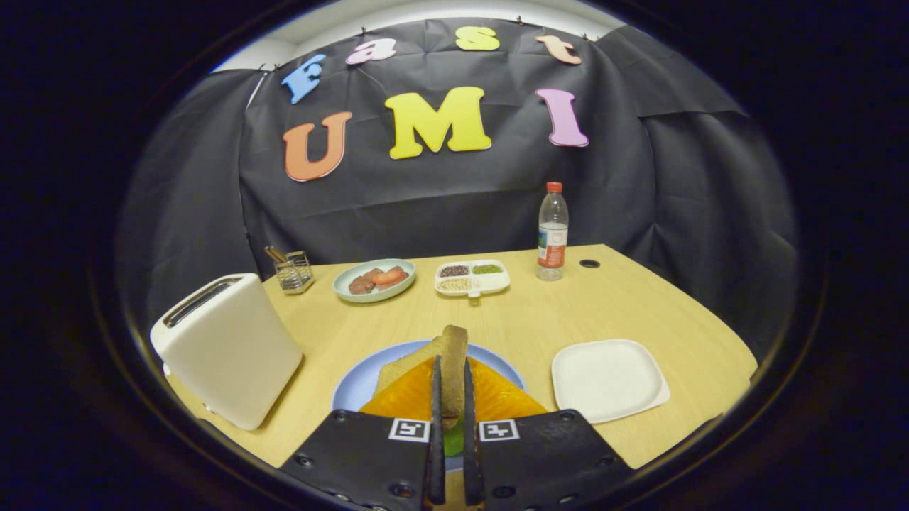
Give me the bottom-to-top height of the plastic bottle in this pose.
23.4cm
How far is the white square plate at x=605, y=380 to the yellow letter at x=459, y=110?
91.3cm
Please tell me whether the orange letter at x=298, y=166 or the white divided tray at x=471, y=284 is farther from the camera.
the orange letter
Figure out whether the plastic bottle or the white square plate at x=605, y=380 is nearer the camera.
the white square plate
